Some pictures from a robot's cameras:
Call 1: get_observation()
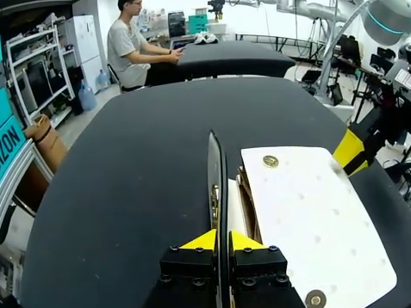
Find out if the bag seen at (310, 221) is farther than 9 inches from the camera Nope
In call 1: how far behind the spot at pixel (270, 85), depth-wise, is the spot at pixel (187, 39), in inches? 125.1 inches
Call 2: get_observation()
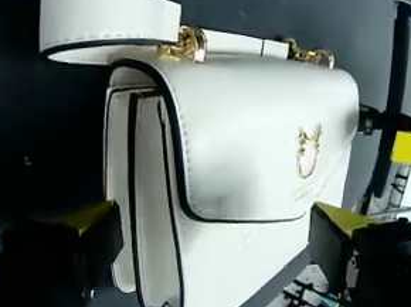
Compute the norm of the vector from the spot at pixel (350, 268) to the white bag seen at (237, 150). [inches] 2.4 inches
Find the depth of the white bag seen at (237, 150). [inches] 4.5 inches
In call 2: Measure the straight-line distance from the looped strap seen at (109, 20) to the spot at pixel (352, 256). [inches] 3.9 inches
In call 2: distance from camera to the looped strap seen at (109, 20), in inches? 2.9 inches
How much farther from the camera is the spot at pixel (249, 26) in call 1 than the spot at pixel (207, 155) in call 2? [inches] 143.9 inches
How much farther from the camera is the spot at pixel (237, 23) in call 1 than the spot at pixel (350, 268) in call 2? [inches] 143.2 inches
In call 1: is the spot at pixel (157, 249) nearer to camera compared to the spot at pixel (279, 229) Nope
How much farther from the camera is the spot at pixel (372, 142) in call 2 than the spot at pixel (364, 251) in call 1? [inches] 18.6 inches
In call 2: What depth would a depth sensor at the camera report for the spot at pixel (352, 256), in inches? 3.1 inches
